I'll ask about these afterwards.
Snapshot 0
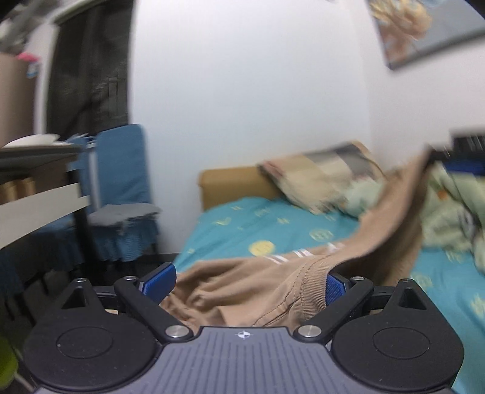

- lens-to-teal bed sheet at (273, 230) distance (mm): 739
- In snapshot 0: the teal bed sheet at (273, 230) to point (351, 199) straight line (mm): 344
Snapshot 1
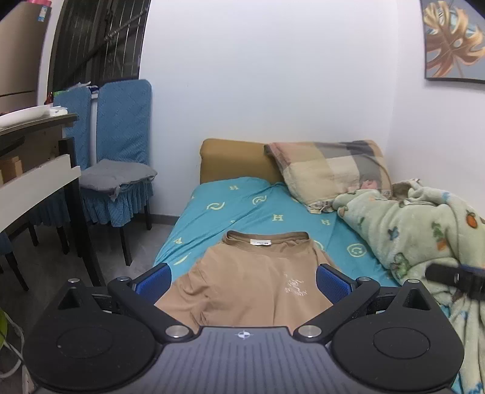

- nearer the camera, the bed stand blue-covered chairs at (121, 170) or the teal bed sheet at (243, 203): teal bed sheet
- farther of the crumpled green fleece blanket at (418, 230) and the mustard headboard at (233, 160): mustard headboard
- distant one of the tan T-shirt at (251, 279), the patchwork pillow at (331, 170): patchwork pillow
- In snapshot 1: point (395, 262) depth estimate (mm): 512
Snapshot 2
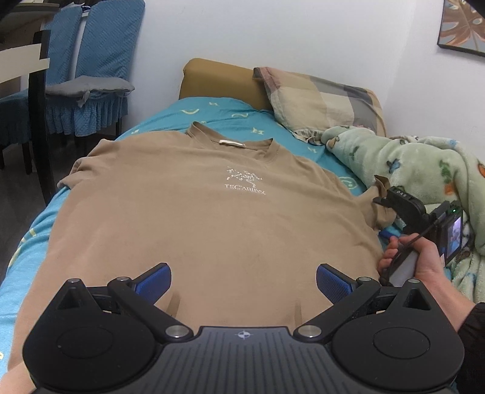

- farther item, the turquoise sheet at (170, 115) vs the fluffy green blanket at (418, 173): turquoise sheet
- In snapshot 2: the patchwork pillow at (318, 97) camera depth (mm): 836
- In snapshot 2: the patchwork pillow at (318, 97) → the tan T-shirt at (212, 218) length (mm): 827
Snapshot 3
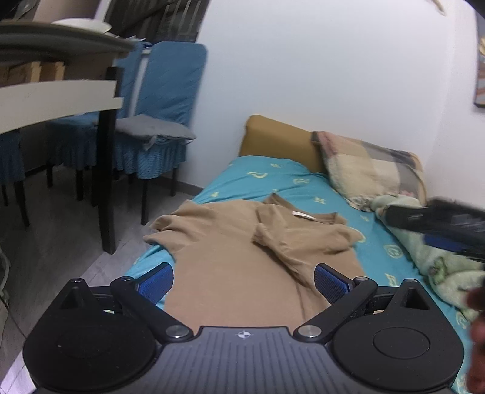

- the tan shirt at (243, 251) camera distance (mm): 370
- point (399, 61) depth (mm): 847
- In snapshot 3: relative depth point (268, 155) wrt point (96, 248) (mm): 277
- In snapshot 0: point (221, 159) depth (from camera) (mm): 1287
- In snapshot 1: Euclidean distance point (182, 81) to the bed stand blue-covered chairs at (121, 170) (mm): 581
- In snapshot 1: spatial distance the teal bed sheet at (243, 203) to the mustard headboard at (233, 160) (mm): 331
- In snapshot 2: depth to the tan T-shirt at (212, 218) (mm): 275
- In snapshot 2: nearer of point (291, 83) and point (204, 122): point (204, 122)
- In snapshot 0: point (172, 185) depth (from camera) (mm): 1311
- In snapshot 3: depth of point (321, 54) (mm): 939
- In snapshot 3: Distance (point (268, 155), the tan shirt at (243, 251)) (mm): 776
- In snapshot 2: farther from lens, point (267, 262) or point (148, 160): point (148, 160)
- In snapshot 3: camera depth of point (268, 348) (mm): 53
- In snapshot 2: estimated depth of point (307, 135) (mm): 788
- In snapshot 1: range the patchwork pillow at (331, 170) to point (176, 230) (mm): 725
